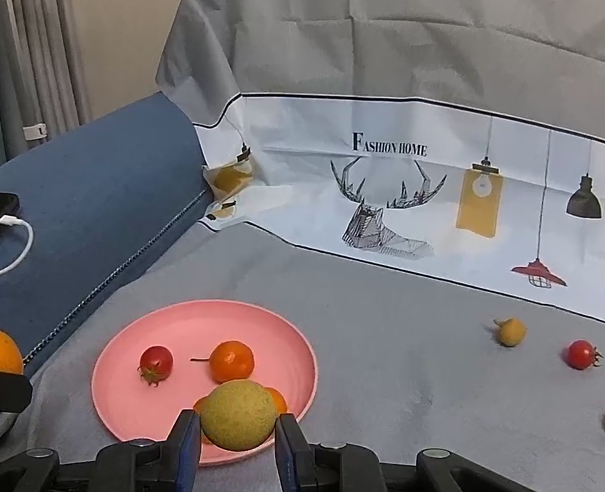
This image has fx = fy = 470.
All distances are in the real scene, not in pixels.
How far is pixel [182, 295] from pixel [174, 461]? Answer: roughly 16.7 inches
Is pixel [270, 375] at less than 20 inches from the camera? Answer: yes
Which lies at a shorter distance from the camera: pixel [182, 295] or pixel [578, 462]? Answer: It looks like pixel [578, 462] is nearer.
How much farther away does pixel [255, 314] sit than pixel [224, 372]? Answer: Roughly 3.0 inches farther from the camera.
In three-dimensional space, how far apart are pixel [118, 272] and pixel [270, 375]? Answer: I'd say 9.0 inches.
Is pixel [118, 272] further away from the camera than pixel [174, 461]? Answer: yes
